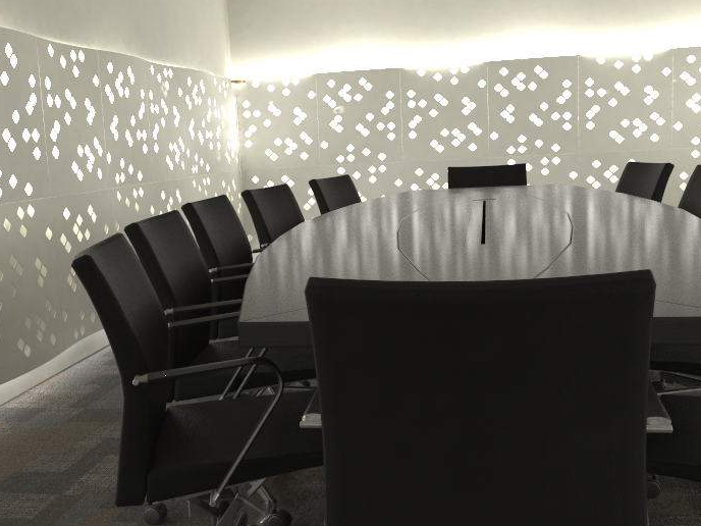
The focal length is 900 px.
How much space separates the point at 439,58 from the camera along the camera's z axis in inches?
253

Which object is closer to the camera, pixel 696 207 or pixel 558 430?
pixel 558 430

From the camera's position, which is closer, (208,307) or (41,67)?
(208,307)

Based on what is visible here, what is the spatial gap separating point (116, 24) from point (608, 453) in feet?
13.2

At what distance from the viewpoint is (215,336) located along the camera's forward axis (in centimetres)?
289

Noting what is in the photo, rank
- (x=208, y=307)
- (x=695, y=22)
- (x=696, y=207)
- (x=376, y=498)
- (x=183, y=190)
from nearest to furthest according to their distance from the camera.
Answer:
(x=376, y=498), (x=208, y=307), (x=696, y=207), (x=183, y=190), (x=695, y=22)

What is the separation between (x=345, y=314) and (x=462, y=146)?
5348 millimetres

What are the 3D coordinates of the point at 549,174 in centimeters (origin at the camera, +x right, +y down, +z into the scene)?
(136, -60, 630)

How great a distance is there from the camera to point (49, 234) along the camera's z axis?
12.4 ft

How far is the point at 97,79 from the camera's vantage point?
4312 mm

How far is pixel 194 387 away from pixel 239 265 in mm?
698

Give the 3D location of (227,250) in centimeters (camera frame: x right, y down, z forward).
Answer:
(-42, -4, 308)

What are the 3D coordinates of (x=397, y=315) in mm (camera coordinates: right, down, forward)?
(57, 63, 1093)

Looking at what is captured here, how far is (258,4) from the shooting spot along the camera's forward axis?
258 inches

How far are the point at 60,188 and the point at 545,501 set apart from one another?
3.05m

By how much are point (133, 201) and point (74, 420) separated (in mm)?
1729

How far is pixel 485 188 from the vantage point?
4.52 m

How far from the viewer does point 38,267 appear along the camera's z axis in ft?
12.1

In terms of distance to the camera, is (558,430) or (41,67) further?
(41,67)

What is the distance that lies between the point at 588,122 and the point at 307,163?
1.97 m

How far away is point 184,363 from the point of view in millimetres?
2315

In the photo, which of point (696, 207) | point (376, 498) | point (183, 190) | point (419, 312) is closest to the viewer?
point (419, 312)

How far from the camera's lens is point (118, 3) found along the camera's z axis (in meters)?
4.59
